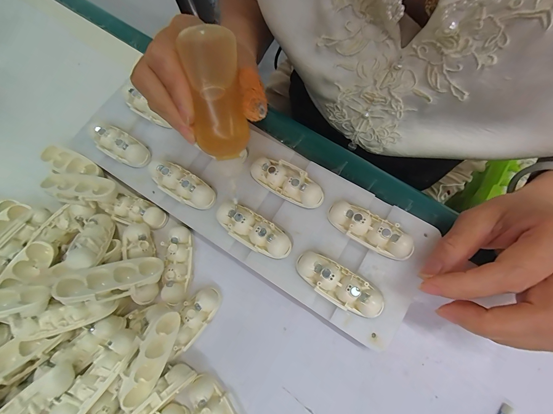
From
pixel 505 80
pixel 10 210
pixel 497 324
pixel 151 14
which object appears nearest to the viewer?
pixel 497 324

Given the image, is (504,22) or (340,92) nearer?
(504,22)

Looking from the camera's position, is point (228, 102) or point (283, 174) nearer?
point (228, 102)

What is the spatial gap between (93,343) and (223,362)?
9.3 cm

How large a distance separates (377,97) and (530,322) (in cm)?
19.9

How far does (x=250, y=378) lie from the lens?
197 mm

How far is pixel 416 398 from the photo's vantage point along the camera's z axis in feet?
0.598

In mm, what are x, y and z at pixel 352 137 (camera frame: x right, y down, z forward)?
(81, -75, 285)

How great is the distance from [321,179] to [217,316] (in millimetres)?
138

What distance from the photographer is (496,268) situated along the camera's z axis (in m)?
0.138

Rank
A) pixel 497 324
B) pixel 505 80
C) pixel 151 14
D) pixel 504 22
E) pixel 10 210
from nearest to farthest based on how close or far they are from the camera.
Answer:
pixel 497 324 < pixel 504 22 < pixel 505 80 < pixel 10 210 < pixel 151 14

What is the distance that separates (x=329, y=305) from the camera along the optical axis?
18.8cm

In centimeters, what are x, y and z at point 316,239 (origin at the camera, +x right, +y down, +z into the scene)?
(3.0, 2.5, 20.3)

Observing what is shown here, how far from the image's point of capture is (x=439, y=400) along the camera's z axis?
0.181 metres

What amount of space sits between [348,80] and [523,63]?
4.76 inches

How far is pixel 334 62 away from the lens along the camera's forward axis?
9.33 inches

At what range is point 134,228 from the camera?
21.8cm

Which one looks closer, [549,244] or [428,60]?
[549,244]

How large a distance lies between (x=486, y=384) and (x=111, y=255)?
0.285m

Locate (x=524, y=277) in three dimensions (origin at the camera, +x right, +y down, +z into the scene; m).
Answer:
(0.125, 0.036, 0.135)

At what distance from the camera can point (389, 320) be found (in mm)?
182

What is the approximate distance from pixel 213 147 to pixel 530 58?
0.721 ft

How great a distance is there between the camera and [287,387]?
19.3 centimetres
